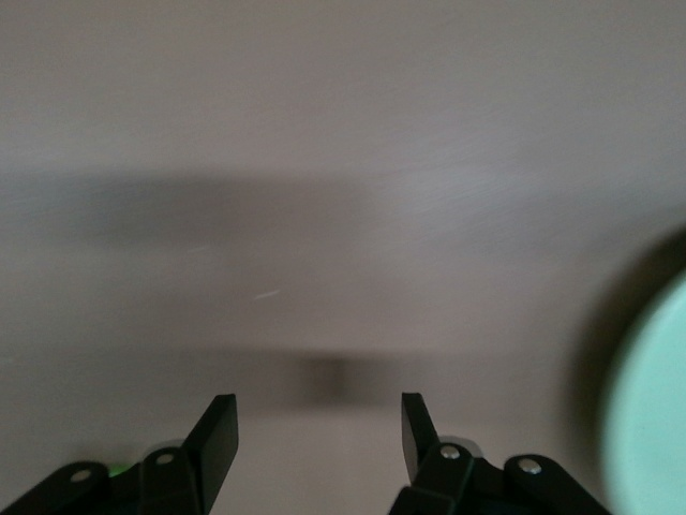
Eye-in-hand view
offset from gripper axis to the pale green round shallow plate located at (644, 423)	right 16 centimeters, down 3 centimeters
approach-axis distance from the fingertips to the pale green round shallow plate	3 centimeters
